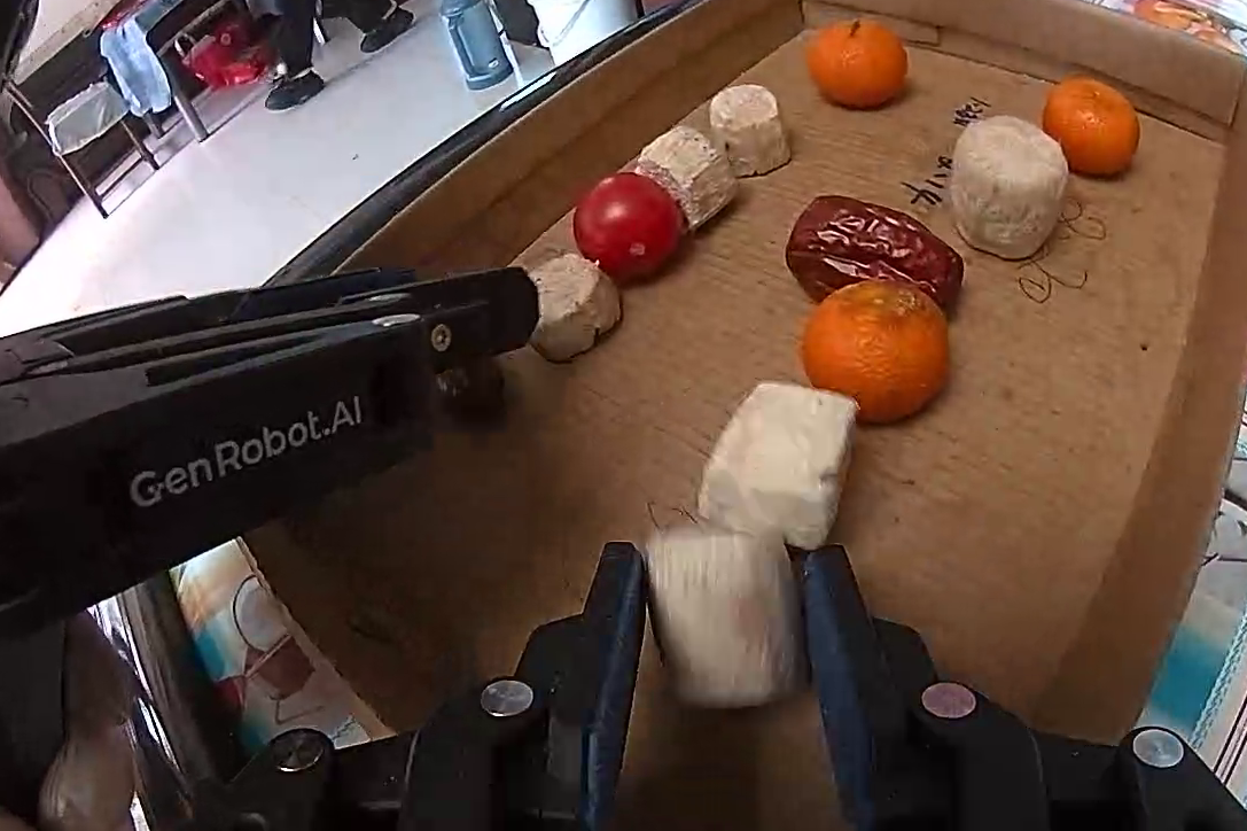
### If a divider is placed between the red tomato at (x=628, y=222) and the date, on which side of it in the image does the red tomato at (x=628, y=222) end up, right or left?
left

### If this photo were printed mirror-reversed across a two-page spread, which page would the brown cardboard tray at (x=1029, y=522) be on, right or left?
left

### The gripper is over the red tomato at (x=628, y=222) and must go to the date. Which way across the image should it move, right or left?
right

